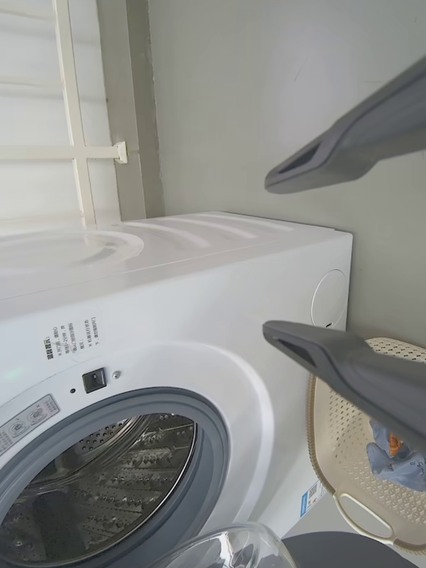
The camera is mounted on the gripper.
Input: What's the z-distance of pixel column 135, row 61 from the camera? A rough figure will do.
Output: 93 centimeters.
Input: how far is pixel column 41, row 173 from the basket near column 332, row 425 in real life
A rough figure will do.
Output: 106 centimeters.
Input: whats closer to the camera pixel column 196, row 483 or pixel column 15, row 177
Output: Pixel column 196, row 483.
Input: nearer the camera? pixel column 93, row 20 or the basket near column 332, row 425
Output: The basket near column 332, row 425.
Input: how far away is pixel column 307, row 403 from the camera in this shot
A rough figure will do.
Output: 55 centimeters.
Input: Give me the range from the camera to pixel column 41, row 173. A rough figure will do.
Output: 101 centimeters.
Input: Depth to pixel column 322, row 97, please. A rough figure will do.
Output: 53 centimeters.
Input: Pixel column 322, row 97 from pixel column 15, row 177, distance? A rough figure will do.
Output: 91 centimeters.
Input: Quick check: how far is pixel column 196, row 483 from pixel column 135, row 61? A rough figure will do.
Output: 109 centimeters.
